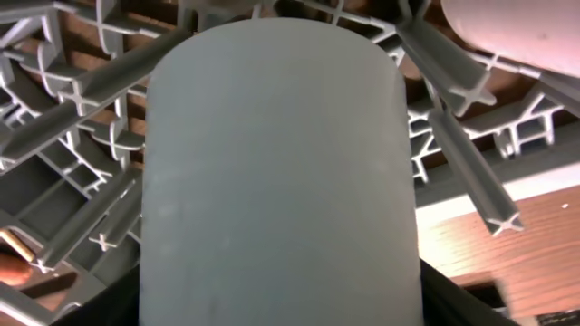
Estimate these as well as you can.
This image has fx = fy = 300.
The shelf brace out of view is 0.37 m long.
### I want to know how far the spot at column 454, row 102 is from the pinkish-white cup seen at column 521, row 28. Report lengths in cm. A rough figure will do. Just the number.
3

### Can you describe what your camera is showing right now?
A blurry, smooth, rounded object fills the middle of the view, close to the camera. Behind it is a plastic rack with upright prongs and an open lattice, with a pale rounded item at the upper right. A brown wood-look surface shows beneath the rack.

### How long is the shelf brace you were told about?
0.37 m

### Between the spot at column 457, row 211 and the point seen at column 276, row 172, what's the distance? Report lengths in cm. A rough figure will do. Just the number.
17

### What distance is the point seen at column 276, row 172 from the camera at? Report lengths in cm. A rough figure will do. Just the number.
6

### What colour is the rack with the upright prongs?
The rack is grey.

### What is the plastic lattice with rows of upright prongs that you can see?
A dish rack

